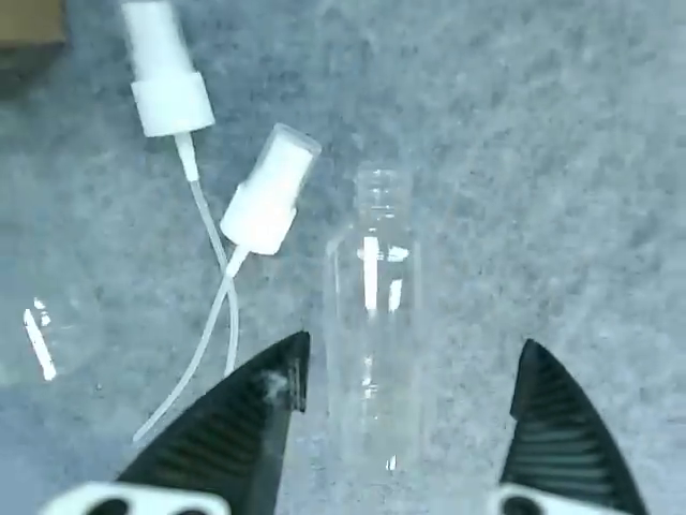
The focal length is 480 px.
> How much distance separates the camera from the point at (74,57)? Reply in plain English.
0.164 m or so.
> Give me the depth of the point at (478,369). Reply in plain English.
It's 0.208 m away.
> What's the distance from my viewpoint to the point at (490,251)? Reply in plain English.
Looks like 0.186 m.
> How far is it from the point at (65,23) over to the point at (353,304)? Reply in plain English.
It comes to 0.140 m.
